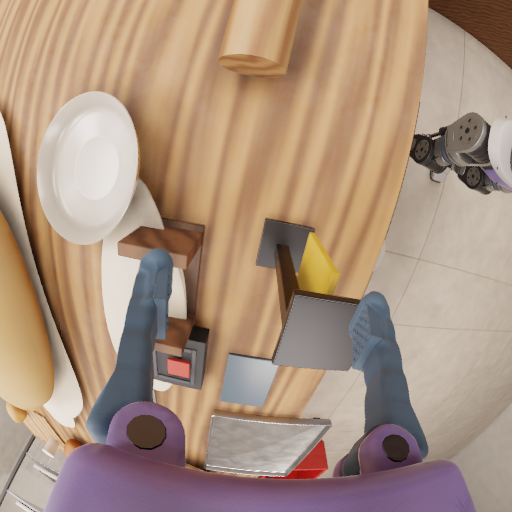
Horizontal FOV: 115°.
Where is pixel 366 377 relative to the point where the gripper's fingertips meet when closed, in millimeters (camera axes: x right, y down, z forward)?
(41, 32, -39)

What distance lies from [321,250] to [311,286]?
0.041 meters

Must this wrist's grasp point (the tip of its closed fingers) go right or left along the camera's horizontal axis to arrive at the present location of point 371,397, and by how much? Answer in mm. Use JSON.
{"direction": "right", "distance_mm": 37}

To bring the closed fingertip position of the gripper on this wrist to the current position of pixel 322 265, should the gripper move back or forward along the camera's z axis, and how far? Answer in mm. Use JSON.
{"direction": "forward", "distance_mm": 115}

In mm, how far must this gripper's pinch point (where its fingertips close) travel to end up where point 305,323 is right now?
83

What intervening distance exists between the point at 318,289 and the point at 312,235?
8.9cm

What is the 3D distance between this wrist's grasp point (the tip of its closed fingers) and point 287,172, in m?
0.274

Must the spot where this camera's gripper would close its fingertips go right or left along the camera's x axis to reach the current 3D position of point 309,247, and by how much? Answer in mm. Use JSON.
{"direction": "right", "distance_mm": 60}

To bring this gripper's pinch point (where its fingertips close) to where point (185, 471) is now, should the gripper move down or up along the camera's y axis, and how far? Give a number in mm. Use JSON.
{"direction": "down", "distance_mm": 17}

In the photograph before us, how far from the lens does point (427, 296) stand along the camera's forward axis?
148.7 cm

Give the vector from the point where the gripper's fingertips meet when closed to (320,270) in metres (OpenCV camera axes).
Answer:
(0.059, -0.005, 0.118)

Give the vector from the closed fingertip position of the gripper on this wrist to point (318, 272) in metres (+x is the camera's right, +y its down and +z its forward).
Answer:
(0.058, -0.003, 0.124)

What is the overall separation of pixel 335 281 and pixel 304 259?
0.360ft

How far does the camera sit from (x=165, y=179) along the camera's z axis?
0.370 meters

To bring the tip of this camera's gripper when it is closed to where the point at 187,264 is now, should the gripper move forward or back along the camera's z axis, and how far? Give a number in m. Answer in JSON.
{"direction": "forward", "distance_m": 0.179}

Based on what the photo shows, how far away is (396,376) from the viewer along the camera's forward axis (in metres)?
0.078

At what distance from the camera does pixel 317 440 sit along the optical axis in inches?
25.08

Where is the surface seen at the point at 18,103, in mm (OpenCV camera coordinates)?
(-494, -317, 295)

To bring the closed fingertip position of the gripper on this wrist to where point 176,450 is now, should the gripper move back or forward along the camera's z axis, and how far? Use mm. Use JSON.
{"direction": "back", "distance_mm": 92}

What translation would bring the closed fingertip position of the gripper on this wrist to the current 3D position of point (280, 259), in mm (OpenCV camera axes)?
(26, -15, 205)
